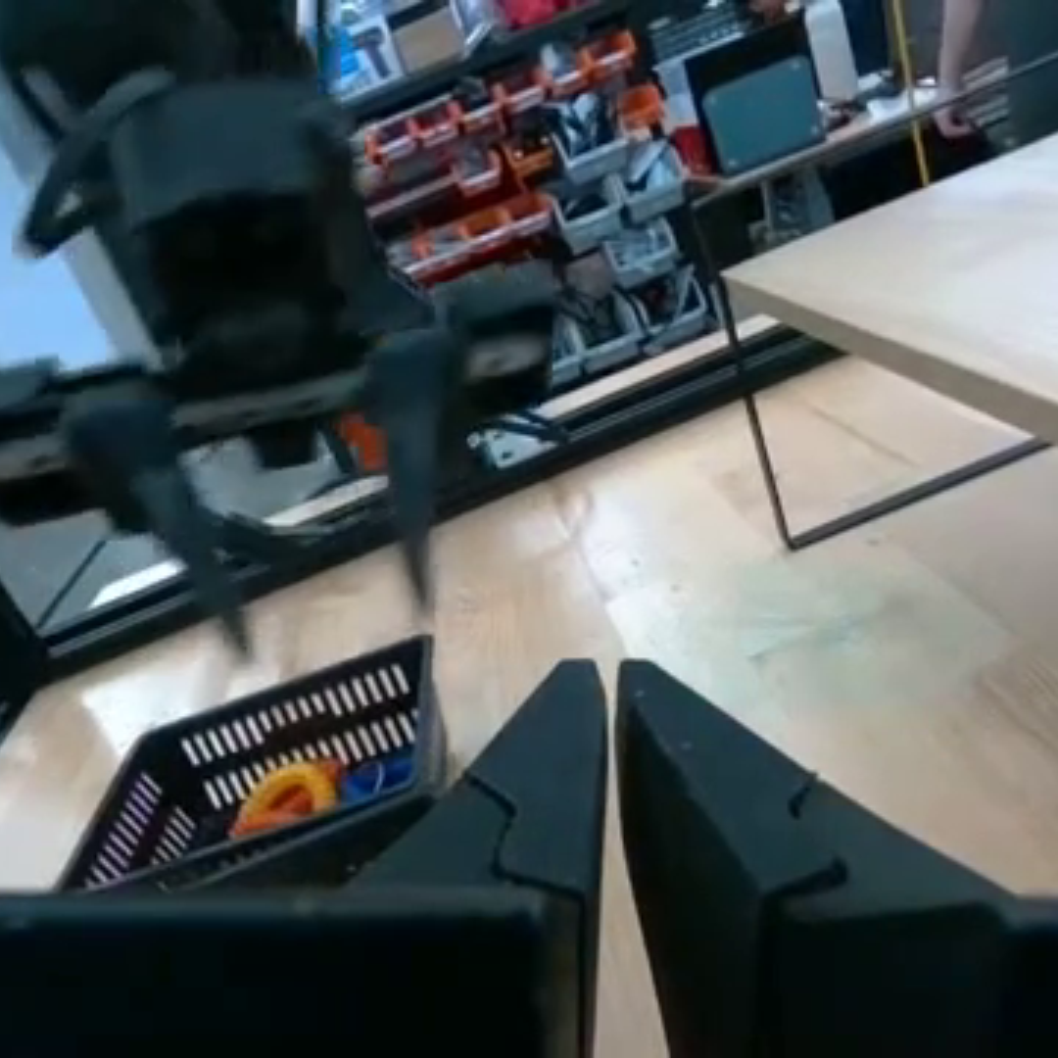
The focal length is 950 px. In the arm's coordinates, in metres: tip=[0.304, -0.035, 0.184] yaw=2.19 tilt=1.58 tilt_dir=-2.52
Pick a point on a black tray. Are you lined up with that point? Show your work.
Black tray: at (351, 715)
Spot straight below the gripper: below the picture
Error right in the picture: about -0.147 m
Error up in the picture: about 0.292 m
Picture right, in the arm's axes = (cos(yaw), sin(yaw)) = (cos(2.19), sin(2.19)) = (-0.580, 0.814)
Picture up, in the arm's axes = (-sin(yaw), cos(yaw)) = (-0.814, -0.580)
Move = error right * picture right + error up * picture up = -0.147 * (-0.580, 0.814) + 0.292 * (-0.814, -0.580) = (-0.152, -0.289) m
New position = tip + move = (0.304, -0.035) + (-0.152, -0.289) = (0.152, -0.324) m
Distance to move = sqrt((-0.152)^2 + (-0.289)^2) = 0.327 m
Lined up (within 0.02 m)? 0.327 >= 0.02, so no
